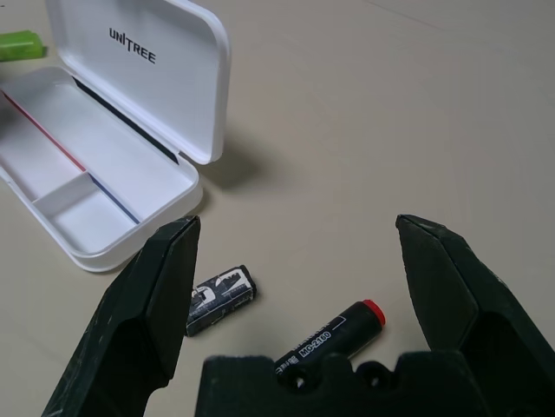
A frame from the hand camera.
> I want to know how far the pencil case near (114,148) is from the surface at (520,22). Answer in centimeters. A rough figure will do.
53
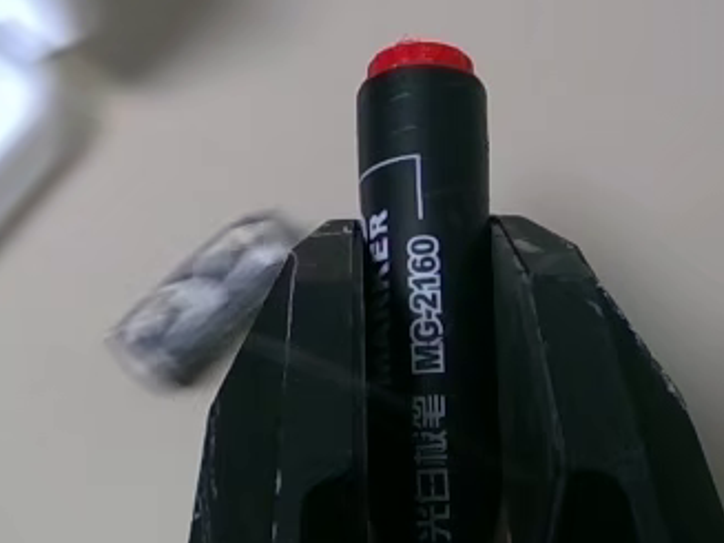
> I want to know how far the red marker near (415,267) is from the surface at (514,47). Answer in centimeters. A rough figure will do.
13
